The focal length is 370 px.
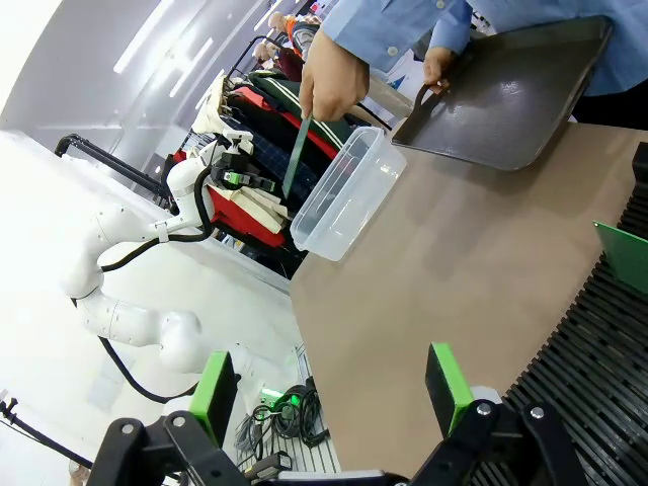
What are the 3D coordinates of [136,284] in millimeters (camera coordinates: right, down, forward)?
(-1059, 184, 1867)

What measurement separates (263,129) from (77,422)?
2.400 metres

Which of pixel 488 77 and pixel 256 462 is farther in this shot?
pixel 256 462

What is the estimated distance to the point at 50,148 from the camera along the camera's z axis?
7.425ft

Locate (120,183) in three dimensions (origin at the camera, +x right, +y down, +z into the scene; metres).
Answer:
(-1.326, -0.438, 2.103)

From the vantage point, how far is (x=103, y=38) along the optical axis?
205.5cm

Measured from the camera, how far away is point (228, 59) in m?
5.530

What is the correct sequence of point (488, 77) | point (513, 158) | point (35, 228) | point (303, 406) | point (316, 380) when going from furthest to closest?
point (35, 228), point (303, 406), point (316, 380), point (488, 77), point (513, 158)

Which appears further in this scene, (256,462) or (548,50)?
(256,462)

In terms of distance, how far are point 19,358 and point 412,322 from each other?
2675mm

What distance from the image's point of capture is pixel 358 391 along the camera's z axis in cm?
53.4

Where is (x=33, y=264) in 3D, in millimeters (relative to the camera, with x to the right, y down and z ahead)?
(-1732, 81, 1691)

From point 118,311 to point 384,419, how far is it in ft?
2.337

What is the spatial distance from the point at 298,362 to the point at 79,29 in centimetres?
241.6

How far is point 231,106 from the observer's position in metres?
1.824

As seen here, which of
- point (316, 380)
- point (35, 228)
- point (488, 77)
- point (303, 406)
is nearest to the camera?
point (488, 77)

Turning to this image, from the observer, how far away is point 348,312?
2.280 feet

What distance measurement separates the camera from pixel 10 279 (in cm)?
167.8

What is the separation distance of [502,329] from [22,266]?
2413 millimetres

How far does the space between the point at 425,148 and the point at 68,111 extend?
9.497 ft

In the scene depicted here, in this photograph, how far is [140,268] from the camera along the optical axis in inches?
72.90

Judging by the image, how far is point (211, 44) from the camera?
4780mm
